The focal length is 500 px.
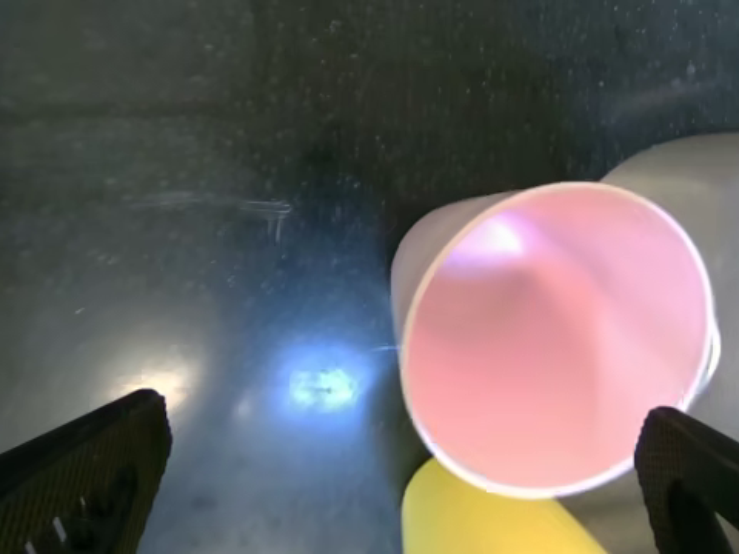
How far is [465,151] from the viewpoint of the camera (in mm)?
193

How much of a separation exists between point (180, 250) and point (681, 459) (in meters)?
0.164

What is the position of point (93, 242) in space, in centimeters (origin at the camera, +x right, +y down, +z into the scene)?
(-9.8, -1.2, 17.9)

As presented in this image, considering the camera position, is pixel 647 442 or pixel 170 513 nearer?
pixel 647 442

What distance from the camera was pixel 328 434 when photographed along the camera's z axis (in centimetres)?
20.4

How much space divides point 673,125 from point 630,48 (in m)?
0.037

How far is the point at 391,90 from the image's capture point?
185mm

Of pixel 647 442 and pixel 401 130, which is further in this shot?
pixel 401 130

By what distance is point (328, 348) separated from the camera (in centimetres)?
19.8

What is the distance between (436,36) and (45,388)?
0.195 m

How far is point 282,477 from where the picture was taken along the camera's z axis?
0.204 meters

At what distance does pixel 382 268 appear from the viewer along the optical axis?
0.643 feet

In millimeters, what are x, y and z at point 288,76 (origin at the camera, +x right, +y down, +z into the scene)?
(-29, -72, 179)

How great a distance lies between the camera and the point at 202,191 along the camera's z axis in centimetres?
18.1

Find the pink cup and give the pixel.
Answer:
(558,339)

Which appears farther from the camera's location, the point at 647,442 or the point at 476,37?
the point at 476,37

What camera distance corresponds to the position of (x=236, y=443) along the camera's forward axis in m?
0.199
